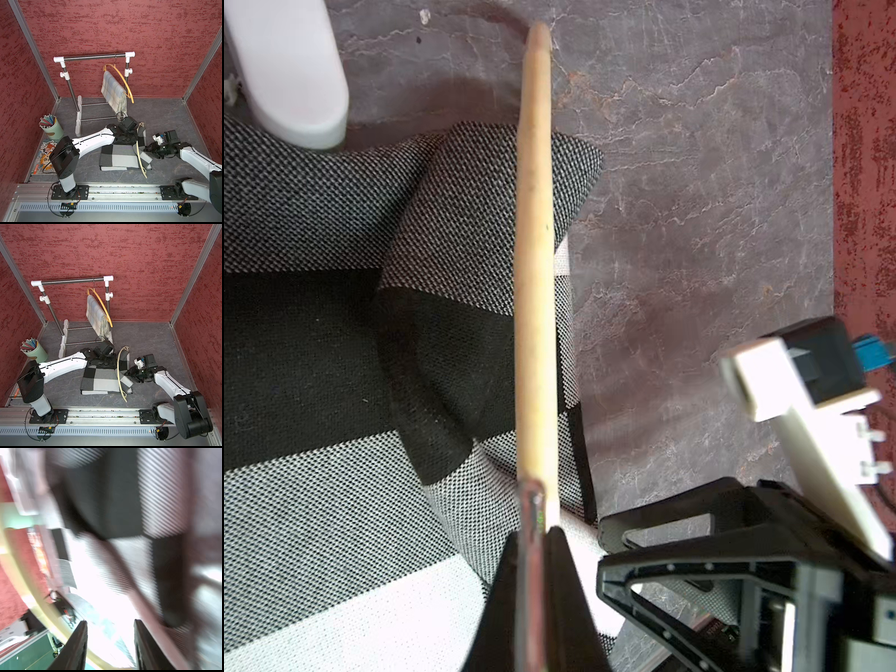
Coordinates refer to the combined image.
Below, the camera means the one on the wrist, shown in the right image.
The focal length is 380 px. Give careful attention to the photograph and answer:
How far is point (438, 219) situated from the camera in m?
0.167

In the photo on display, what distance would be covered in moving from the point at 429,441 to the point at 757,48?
0.411 metres

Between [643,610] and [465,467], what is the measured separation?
0.309 ft

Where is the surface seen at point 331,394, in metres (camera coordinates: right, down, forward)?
(-0.105, 0.025, 0.165)

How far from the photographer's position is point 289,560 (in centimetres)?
16.0

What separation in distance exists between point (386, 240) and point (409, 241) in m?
0.018

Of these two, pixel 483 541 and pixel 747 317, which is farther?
pixel 747 317

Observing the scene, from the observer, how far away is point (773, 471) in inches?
15.97

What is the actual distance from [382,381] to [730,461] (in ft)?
1.030

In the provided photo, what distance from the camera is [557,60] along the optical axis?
0.758 ft

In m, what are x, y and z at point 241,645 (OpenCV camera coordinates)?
(-0.136, 0.123, 0.151)

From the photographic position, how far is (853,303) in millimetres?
506

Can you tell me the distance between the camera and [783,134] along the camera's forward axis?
0.380m

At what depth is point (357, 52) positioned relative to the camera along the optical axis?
170mm

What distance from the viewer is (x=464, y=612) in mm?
209

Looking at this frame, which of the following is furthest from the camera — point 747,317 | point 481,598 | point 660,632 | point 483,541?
point 747,317

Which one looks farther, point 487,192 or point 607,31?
point 607,31
